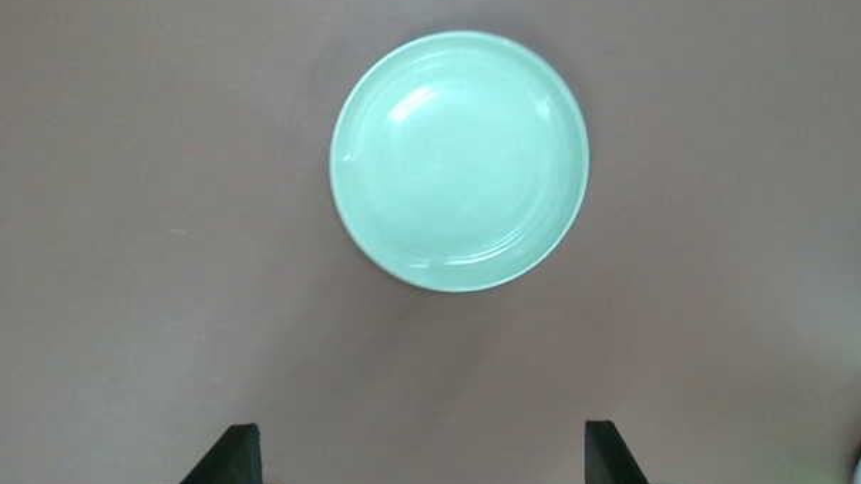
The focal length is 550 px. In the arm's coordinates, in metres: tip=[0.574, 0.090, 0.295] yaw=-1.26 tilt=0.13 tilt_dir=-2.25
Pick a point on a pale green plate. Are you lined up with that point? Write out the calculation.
Pale green plate: at (460, 157)
Where the gripper would land: (415, 223)
Gap right in the image ≈ 0.038 m
Gap up in the image ≈ 0.053 m
Image right, in the arm's axes = (cos(yaw), sin(yaw)) = (cos(-1.26), sin(-1.26)) = (0.306, -0.952)
Image up, in the arm's axes = (-sin(yaw), cos(yaw)) = (0.952, 0.306)
Move = gap right × image right + gap up × image up = 0.038 × (0.306, -0.952) + 0.053 × (0.952, 0.306) = (0.062, -0.020) m
Target = tip + move = (0.574, 0.090) + (0.062, -0.020) = (0.636, 0.070) m
Distance to move = √(0.062² + (-0.020)²) = 0.065 m
Lined up (within 0.02 m)? 0.065 ≥ 0.02, so no
